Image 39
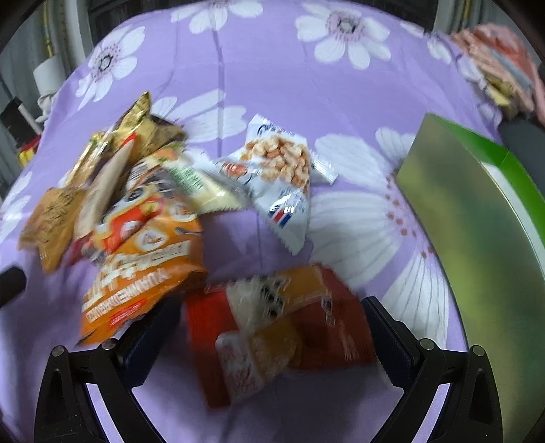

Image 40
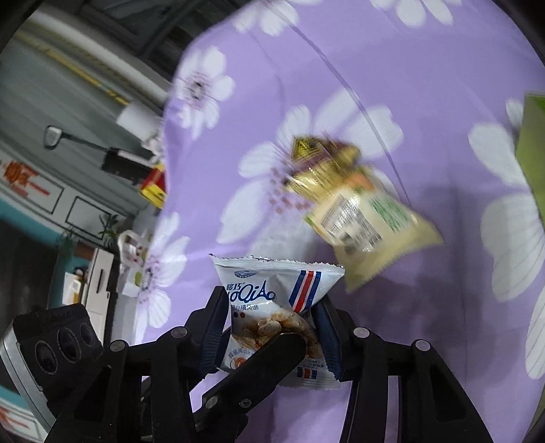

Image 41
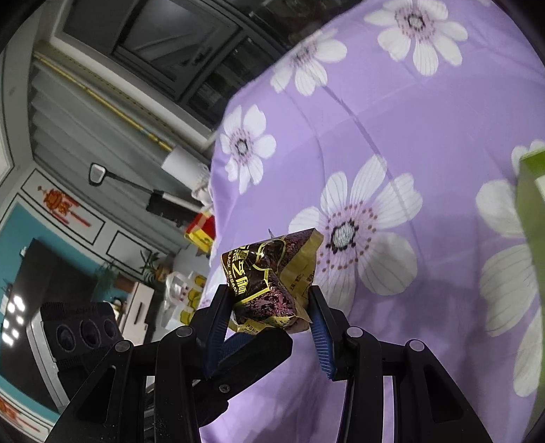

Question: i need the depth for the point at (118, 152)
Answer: Somewhere near 118.7 cm.

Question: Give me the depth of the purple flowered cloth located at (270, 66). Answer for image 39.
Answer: About 33.3 cm from the camera.

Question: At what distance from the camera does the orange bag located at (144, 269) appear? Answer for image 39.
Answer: About 6.7 cm from the camera.

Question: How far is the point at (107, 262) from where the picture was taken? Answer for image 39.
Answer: 7.3 cm, roughly.

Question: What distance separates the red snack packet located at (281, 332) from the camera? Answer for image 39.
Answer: About 8.0 cm.

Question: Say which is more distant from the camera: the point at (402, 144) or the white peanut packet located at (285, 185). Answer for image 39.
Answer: It would be the point at (402, 144).

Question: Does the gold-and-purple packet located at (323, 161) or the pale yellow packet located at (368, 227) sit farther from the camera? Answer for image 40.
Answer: The gold-and-purple packet lies farther out.

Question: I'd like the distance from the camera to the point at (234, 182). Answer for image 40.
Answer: Looks like 30.8 cm.

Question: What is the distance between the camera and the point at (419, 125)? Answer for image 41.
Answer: 26.5 cm.

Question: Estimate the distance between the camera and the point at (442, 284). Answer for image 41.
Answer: 15.3 cm or so.

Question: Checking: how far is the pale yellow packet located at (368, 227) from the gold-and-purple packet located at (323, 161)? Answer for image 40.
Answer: Roughly 6.2 cm in a straight line.

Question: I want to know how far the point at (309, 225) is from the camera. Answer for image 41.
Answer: The point at (309, 225) sits about 34.7 cm away.

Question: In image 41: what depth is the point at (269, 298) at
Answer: It's about 9.7 cm away.

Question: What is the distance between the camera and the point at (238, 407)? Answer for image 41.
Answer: It's 21.7 cm away.

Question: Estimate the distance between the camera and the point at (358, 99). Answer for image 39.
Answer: Its depth is about 27.7 cm.

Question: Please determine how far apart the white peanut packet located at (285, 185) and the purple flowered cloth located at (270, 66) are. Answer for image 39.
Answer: Close to 35.1 cm.

